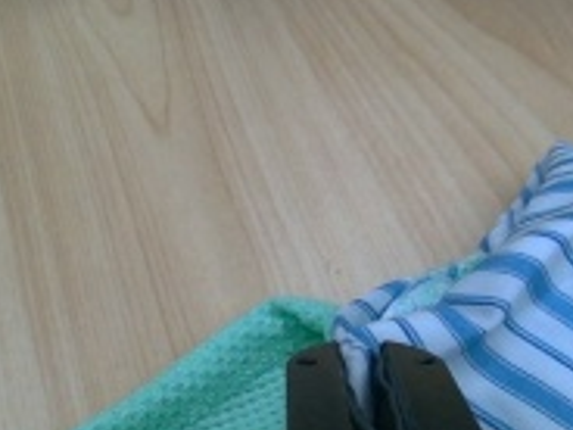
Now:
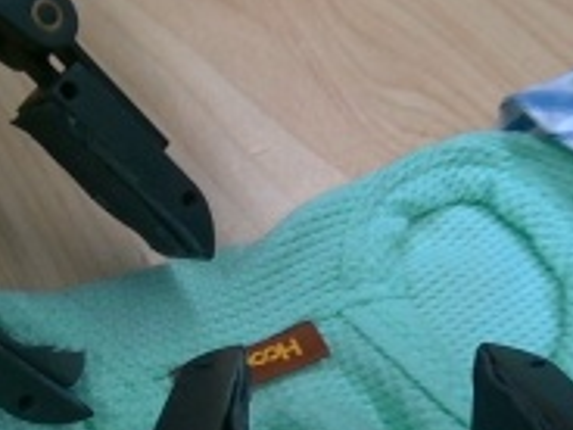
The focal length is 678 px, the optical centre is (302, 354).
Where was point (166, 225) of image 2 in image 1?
moved
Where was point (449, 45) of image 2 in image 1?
out of view
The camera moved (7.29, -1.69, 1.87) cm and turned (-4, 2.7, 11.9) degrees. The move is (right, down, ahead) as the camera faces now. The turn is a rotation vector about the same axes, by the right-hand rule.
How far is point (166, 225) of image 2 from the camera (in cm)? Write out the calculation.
In image 1: it moved, so can't triangulate
Depth ≈ 12.6 cm
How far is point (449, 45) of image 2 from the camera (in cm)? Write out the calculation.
In image 1: out of view, so can't triangulate
Depth ≈ 19.6 cm
